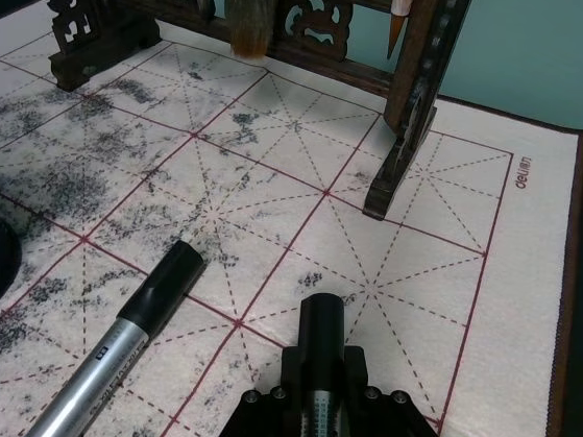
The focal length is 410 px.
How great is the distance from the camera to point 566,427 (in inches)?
6.53

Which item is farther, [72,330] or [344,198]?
[344,198]

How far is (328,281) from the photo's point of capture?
0.213 metres

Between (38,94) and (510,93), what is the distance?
0.357 metres

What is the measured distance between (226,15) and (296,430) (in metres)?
0.211

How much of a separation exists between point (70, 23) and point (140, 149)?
11.5 centimetres

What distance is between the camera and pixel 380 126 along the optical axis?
0.302 m

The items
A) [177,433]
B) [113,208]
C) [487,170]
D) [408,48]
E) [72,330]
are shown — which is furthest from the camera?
[487,170]

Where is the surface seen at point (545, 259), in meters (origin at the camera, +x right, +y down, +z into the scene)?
(0.141, 0.023, 0.222)

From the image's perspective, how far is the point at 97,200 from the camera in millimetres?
242

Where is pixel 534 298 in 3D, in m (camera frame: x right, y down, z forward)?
(0.125, 0.041, 0.206)

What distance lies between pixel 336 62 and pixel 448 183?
0.343ft

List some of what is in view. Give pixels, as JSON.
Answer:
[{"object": "water-based marker", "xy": [321, 329]}]

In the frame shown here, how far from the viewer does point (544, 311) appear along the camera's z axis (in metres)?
0.201

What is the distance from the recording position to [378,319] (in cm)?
19.9

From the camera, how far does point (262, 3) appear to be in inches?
8.54

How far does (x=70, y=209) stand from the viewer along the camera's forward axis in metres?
0.237

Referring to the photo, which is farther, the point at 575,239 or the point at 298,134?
the point at 298,134
